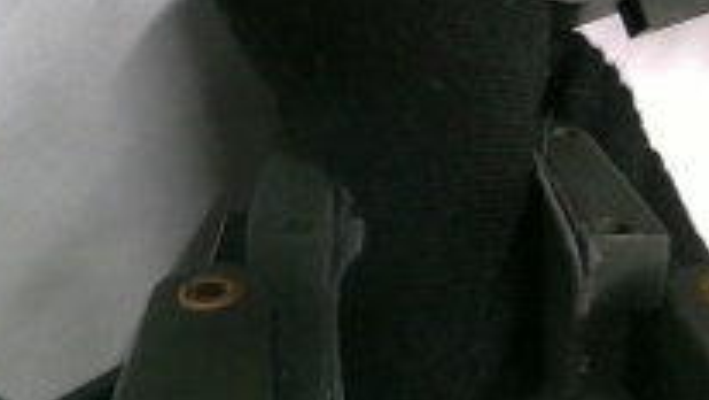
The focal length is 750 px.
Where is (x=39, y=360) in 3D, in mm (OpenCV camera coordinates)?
(-40, 20, 97)

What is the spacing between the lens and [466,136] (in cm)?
7.7

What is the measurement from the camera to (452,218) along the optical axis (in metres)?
0.078

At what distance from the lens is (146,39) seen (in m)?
0.107

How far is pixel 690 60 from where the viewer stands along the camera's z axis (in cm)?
19.1

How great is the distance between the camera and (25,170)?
97mm

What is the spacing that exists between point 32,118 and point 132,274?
0.025m

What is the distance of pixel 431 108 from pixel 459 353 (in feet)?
0.083

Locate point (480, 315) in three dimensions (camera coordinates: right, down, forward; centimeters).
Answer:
(1.3, 1.2, 7.9)

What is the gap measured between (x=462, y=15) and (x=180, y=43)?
0.051 meters

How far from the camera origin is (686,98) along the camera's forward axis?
0.620 ft

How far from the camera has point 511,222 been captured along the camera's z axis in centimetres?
7.9

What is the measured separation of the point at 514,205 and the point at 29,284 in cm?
6.2

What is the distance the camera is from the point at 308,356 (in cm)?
6.7

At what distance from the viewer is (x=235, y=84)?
0.378 ft

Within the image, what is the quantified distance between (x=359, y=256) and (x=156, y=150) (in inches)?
1.69

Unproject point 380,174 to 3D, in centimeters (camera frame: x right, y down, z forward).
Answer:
(0.3, -0.3, 7.8)
